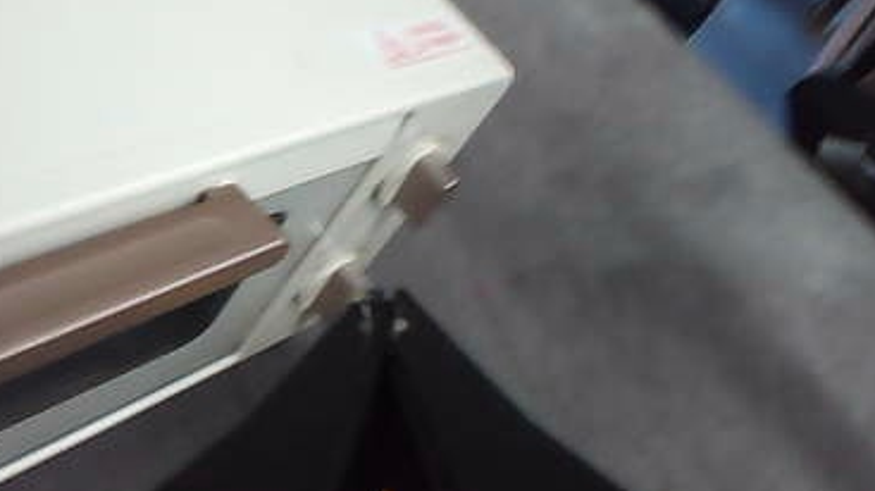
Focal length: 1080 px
Along the gripper's pointing direction, the bar handle near [20, 313] lies ahead of the fingertips by 0.12 m.
With the gripper as reference, the bar handle near [20, 313] sits to the left.
